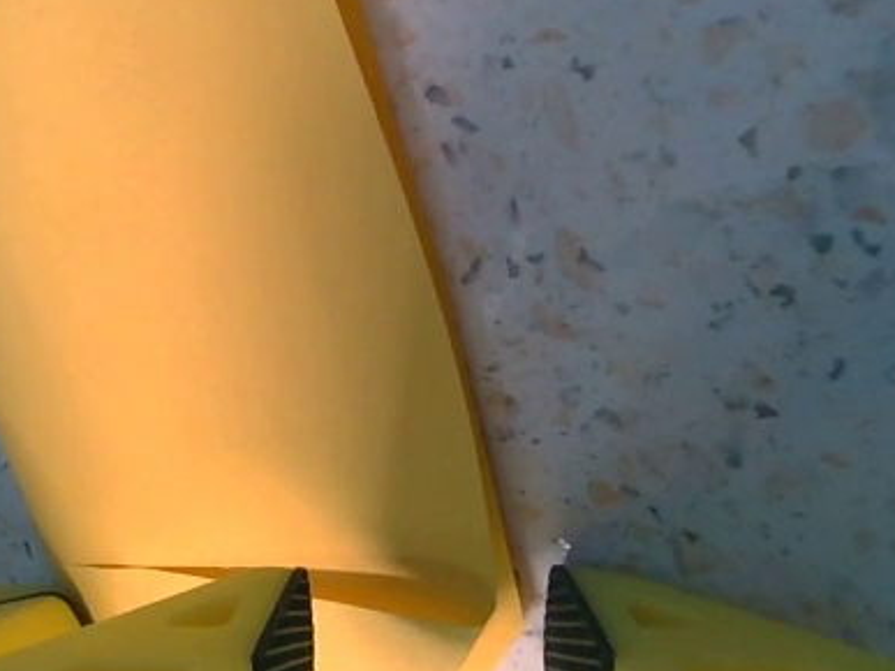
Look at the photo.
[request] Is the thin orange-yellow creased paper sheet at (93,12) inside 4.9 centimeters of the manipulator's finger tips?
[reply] no
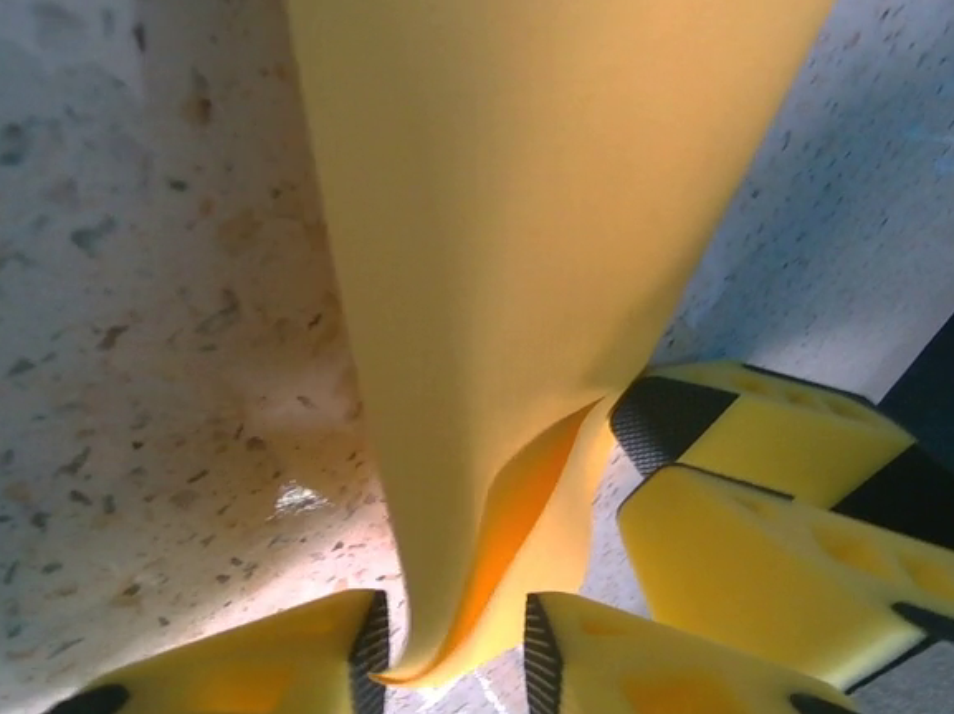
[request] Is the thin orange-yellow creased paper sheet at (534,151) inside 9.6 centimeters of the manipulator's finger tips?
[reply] yes
